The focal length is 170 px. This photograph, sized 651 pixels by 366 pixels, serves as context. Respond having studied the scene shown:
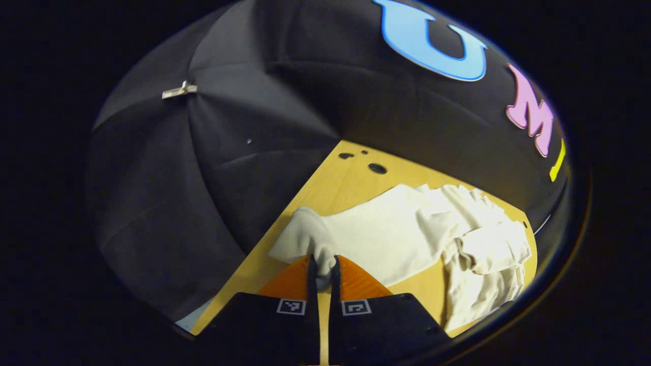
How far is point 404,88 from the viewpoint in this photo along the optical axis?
0.292m

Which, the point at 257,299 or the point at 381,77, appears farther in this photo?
the point at 381,77

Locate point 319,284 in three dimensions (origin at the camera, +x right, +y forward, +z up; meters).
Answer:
(-0.004, 0.105, -0.086)

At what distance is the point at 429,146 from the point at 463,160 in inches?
5.41

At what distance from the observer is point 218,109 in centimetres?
31.0

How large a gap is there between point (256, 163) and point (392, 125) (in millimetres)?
418

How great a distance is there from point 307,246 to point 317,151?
0.423 m

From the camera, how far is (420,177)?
0.416 metres

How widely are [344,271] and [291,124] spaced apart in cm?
44.9

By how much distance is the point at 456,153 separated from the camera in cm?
37.1

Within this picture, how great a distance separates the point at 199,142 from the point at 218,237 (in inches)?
13.18

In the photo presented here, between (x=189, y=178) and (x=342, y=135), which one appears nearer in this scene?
(x=189, y=178)

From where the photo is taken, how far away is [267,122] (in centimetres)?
40.6

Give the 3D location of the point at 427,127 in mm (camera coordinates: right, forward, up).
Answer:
(284, 356, 188)

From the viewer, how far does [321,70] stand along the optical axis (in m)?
0.315

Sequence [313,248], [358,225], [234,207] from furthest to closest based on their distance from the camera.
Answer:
1. [234,207]
2. [358,225]
3. [313,248]

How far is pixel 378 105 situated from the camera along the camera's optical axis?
1.197 ft

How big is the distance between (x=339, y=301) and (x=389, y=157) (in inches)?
19.21

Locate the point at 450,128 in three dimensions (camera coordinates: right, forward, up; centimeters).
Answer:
(34.7, 32.1, 18.4)

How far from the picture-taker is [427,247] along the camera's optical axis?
0.743 ft

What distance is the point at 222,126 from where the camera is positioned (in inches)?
13.55

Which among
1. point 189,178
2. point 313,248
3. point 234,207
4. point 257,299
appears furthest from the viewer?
point 234,207
